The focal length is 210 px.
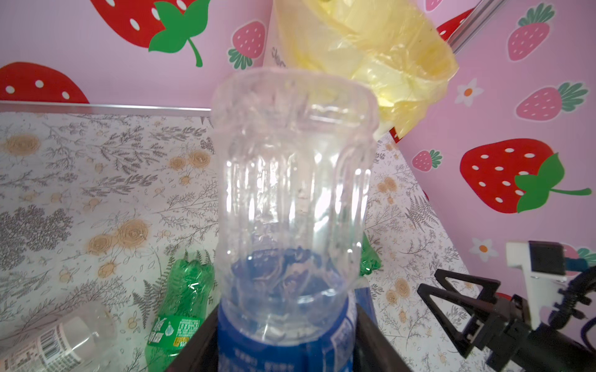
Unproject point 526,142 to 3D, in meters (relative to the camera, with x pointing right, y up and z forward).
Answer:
(0.542, 0.115, 0.475)

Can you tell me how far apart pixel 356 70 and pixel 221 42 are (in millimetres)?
314

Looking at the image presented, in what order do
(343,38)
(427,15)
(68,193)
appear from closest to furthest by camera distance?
(343,38) < (68,193) < (427,15)

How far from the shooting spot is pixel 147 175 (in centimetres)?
38.1

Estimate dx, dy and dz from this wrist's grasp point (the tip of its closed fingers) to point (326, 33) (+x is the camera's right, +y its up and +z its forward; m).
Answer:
(0.037, 0.201, 0.111)

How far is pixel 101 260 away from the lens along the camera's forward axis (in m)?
0.31

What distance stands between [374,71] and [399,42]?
0.23 m

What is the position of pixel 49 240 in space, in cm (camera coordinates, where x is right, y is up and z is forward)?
(-34.4, -5.9, 29.8)

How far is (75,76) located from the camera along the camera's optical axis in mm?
372

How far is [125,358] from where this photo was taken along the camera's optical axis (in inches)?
10.80

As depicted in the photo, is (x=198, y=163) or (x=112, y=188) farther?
(x=198, y=163)

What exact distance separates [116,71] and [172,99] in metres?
0.10

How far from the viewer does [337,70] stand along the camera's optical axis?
0.22 m

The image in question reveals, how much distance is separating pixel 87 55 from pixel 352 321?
53.0 cm

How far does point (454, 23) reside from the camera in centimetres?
53.3

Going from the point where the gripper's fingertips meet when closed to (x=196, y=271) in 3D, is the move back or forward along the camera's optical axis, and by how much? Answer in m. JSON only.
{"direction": "forward", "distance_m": 0.202}

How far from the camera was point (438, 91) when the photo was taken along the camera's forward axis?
260 millimetres

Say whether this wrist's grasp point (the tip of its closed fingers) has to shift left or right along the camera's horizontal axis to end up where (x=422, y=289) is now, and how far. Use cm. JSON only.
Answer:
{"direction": "right", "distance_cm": 18.6}

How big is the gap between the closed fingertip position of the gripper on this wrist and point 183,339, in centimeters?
23.6

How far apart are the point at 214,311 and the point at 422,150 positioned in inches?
31.00

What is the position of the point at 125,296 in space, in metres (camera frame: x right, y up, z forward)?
(-0.236, -0.136, 0.300)

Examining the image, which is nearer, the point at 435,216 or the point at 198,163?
the point at 198,163

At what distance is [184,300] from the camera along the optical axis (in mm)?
276

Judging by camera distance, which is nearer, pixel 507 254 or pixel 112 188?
pixel 507 254

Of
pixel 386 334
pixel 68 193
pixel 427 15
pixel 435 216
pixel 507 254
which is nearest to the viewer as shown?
pixel 507 254

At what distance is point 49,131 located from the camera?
0.36m

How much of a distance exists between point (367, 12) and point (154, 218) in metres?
0.51
